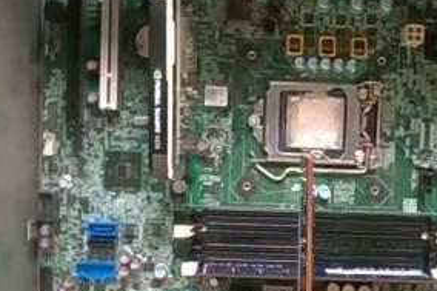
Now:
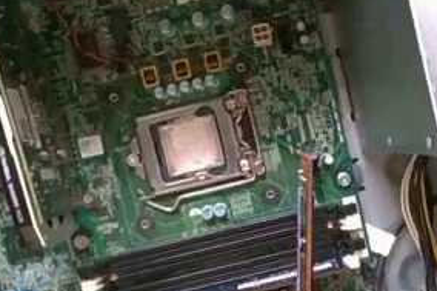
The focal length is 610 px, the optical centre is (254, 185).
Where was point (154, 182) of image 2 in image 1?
[269, 148]
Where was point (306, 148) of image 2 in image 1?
[422, 156]
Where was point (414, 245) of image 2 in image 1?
out of view
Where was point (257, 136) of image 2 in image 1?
[379, 131]
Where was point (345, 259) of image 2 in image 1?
[434, 272]
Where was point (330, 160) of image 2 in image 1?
out of view
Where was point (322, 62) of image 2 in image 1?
out of view
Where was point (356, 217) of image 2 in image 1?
out of view
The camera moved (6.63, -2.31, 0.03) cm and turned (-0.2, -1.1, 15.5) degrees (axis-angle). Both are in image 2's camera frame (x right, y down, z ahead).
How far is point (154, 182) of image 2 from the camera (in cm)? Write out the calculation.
Match in image 1: (269, 148)
Lens distortion: small
With the camera's turn undone = (269, 148) rotated by (0.2, 1.1, -15.5) degrees = (270, 142)
Disparity in x = 270 - 154 = 116 px
Pixels from centre = 270 - 254 = 16 px
Depth = (focal length * move right - pixels from centre * move ahead) / disparity = (610 * 6.63 - 16 * 0.03) / 116 = (4044.3 - 0.48) / 116 = 4043.82 / 116 = 34.9 cm
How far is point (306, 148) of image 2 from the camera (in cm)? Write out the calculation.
Match in image 1: (422, 156)
Lens distortion: small
With the camera's turn undone = (422, 156) rotated by (0.2, 1.1, -15.5) degrees = (420, 108)
Disparity in x = 420 - 306 = 114 px
Pixels from centre = 420 - 254 = 166 px
Depth = (focal length * move right - pixels from centre * move ahead) / disparity = (610 * 6.63 - 166 * 0.03) / 114 = (4044.3 - 4.98) / 114 = 4039.32 / 114 = 35.4 cm
